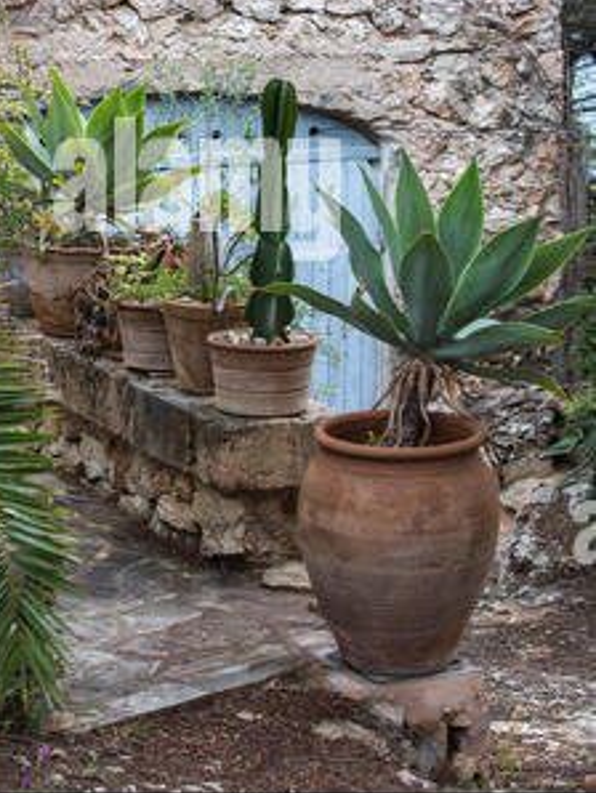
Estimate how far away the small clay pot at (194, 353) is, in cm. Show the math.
Endpoints: (199, 300), (199, 396)
Physical span ≈ 32.0 cm
Span in the image = 396 - 300 = 96 px
Focal length ≈ 1260 px
Distance from the camera = focal length × physical span / span in the image = 1260 × 32.0 / 96 = 420.0 cm
